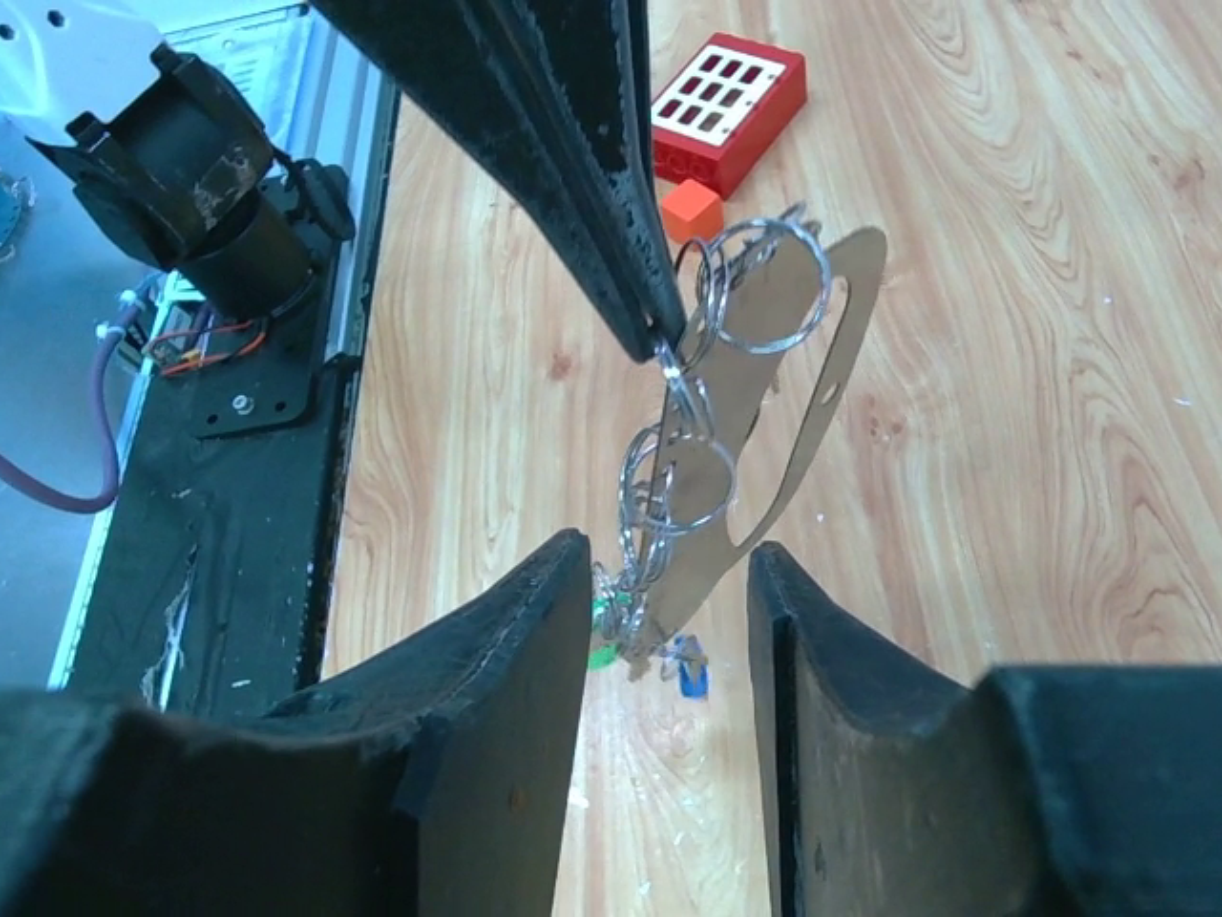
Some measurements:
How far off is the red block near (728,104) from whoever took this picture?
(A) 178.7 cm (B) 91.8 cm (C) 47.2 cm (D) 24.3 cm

C

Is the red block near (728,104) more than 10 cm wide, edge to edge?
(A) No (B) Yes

A

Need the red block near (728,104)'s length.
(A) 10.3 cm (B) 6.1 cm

A

